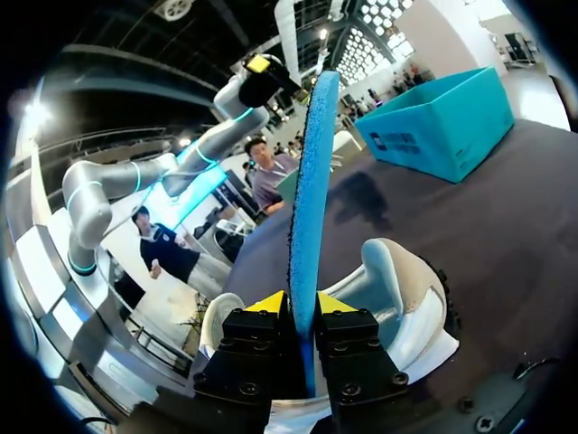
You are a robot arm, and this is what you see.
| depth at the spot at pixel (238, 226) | 363.9 cm |
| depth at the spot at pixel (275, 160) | 164.3 cm |
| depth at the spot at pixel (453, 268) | 15.3 cm |
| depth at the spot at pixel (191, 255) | 170.7 cm |
